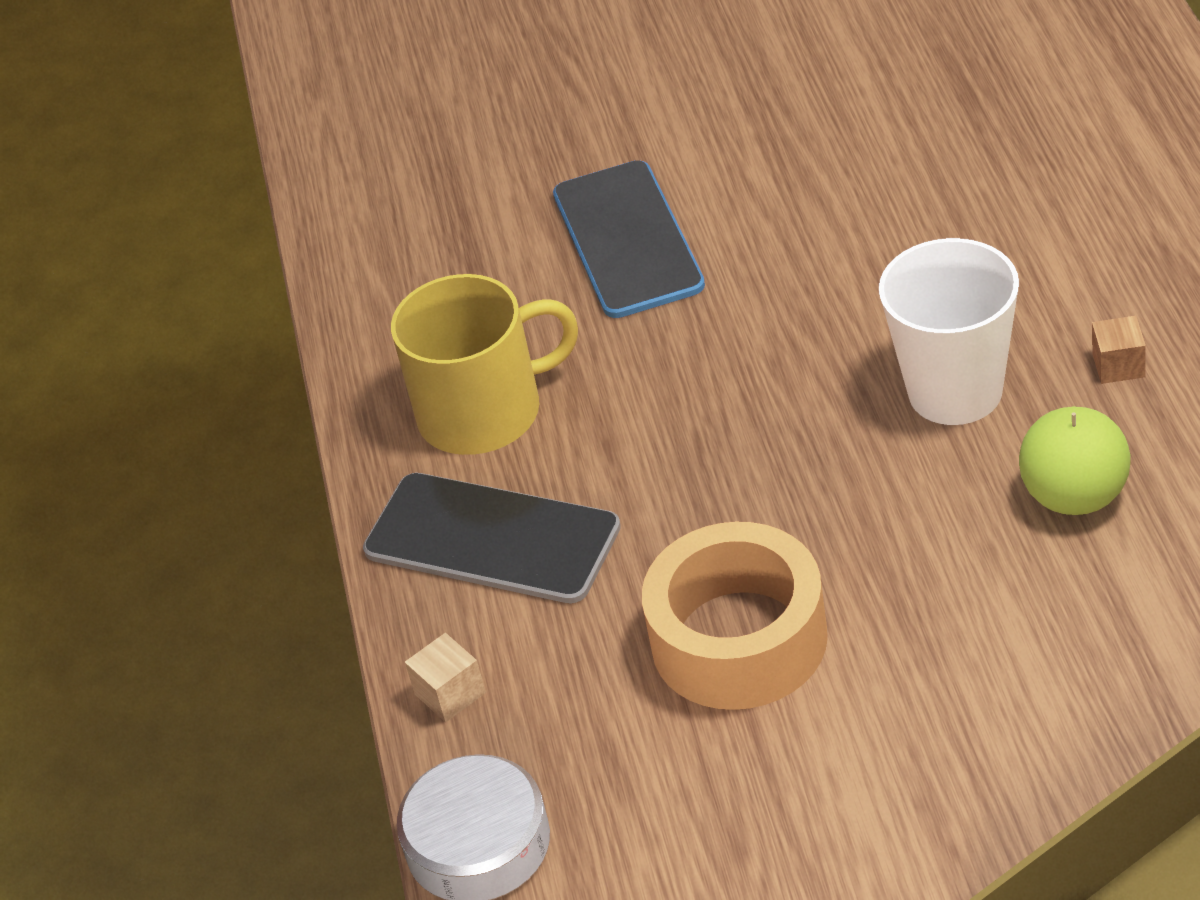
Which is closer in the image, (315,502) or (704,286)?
(704,286)

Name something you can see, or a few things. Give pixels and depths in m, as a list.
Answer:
- cube (445, 677): 1.552 m
- block (1118, 349): 1.666 m

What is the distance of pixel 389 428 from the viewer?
175.4 cm

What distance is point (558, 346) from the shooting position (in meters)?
1.74

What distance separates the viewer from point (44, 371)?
3250 mm

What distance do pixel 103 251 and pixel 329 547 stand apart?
665 mm

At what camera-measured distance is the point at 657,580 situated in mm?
1560

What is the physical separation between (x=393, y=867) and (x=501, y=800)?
1.20 m

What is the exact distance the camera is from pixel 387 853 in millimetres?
2654

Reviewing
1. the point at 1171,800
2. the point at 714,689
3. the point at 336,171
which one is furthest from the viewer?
the point at 336,171

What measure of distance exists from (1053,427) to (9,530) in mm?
1776

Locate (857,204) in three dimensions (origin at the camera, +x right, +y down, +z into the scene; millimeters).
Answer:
(184, -175, 1844)

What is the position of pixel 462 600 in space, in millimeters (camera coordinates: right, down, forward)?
(-87, 95, 1636)

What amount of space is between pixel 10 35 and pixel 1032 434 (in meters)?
2.53

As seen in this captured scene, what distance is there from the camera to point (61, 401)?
320.6cm

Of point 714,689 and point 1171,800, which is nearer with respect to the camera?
point 1171,800

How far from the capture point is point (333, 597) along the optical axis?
291.2 cm

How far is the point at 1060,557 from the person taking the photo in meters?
1.59
